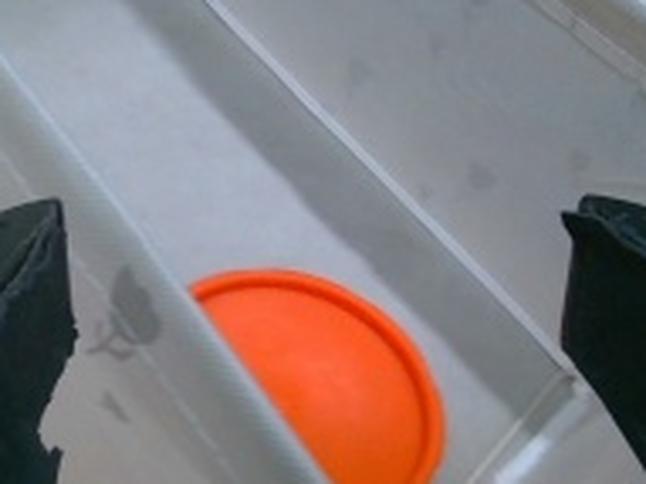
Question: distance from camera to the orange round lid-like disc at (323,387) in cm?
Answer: 35.0 cm.

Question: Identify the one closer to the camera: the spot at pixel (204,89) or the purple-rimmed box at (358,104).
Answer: This photo doesn't show any purple-rimmed box.

